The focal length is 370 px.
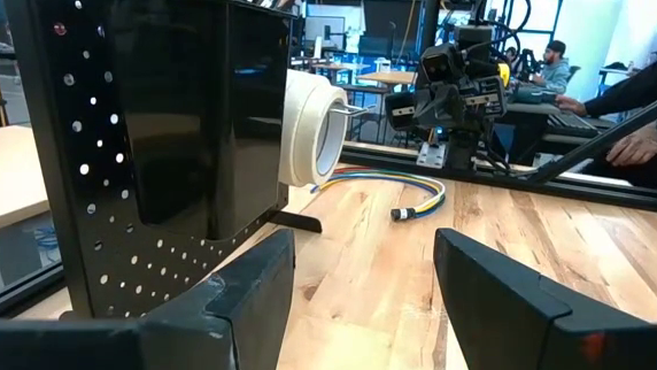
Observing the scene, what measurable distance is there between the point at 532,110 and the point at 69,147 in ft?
4.16

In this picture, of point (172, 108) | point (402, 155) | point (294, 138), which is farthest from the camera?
point (402, 155)

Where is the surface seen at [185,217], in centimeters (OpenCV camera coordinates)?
(-8.8, 2.0, 23.0)

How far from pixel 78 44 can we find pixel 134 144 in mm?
60

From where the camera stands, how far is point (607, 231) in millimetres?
543

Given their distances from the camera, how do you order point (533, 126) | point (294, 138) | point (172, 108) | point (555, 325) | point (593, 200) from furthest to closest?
point (533, 126) → point (593, 200) → point (294, 138) → point (172, 108) → point (555, 325)

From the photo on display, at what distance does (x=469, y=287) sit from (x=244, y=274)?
2.03 inches

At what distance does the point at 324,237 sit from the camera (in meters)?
0.49

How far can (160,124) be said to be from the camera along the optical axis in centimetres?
20.7

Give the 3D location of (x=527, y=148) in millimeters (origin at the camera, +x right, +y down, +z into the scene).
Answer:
(664, -121, 1217)

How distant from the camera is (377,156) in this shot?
0.80 metres

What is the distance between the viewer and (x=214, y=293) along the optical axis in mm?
68

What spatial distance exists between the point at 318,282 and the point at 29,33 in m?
0.32

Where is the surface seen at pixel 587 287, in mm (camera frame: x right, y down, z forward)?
(294, 117, 413)

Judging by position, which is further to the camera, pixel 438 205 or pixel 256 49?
pixel 438 205

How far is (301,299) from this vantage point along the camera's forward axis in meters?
0.38

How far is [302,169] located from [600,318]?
308 millimetres

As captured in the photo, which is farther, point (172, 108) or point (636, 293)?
point (636, 293)

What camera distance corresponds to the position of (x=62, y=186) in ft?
0.71

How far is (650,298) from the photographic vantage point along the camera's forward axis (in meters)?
0.40

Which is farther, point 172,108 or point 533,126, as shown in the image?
point 533,126

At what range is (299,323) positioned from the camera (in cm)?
34.5

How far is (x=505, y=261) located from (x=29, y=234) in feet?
3.98
